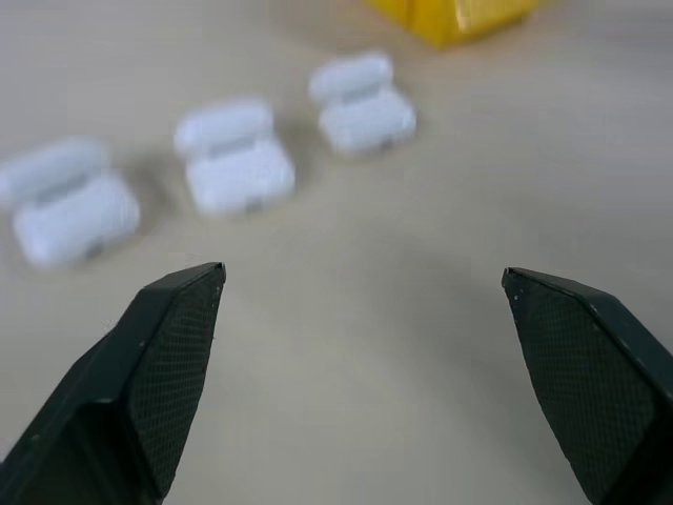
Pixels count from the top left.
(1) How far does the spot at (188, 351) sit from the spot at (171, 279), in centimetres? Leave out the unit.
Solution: 1.6
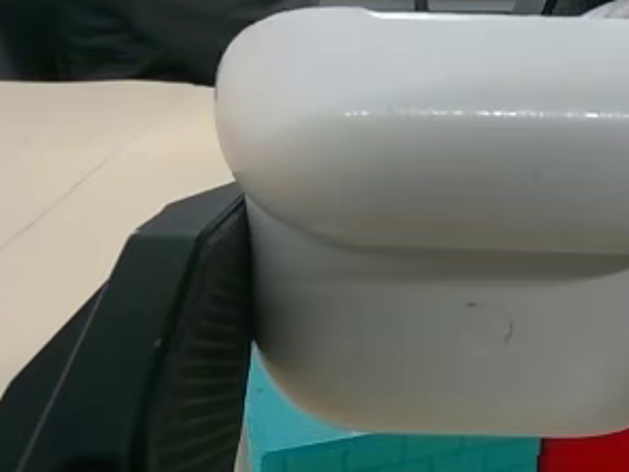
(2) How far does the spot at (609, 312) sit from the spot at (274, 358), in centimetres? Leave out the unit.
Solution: 3.6
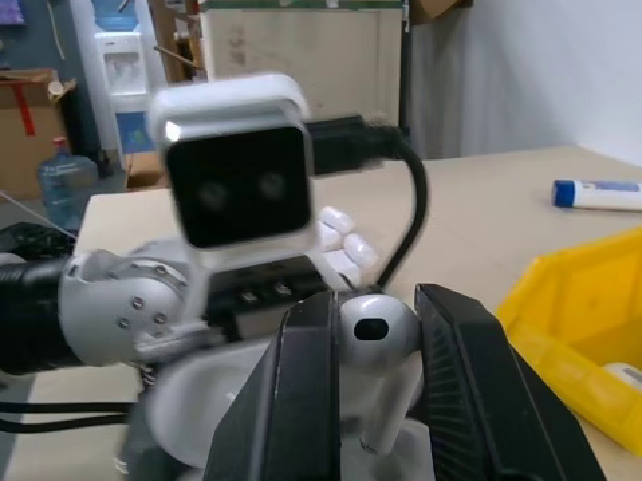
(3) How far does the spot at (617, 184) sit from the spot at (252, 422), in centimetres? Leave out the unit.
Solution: 69.7
